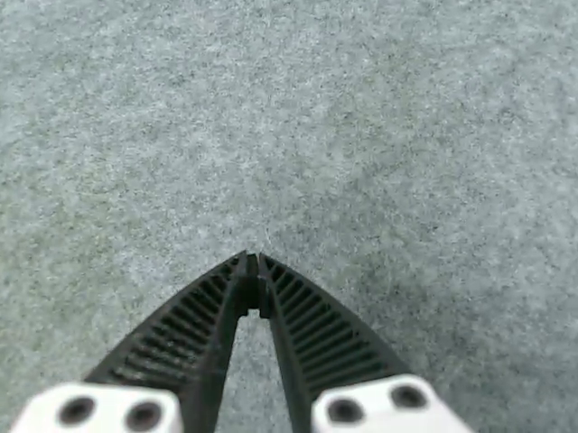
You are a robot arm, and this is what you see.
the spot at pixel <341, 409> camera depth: 78 mm
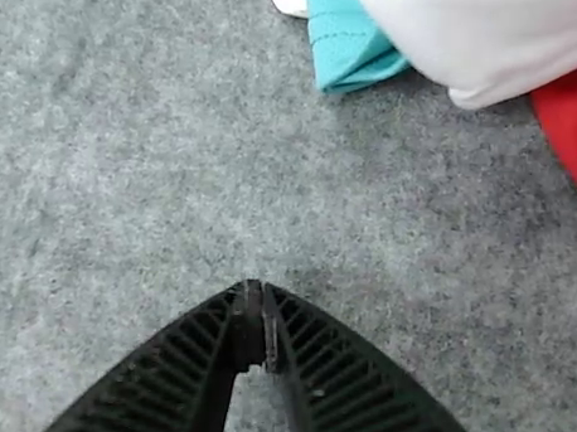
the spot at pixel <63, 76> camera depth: 154 mm
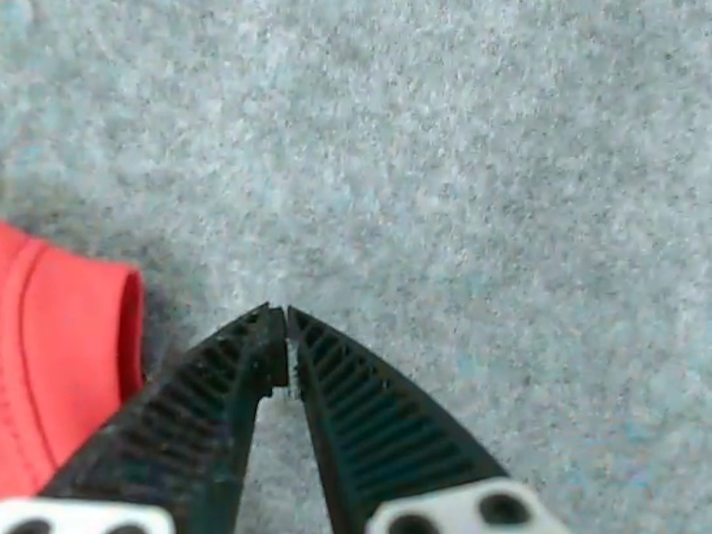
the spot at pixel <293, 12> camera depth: 135 mm
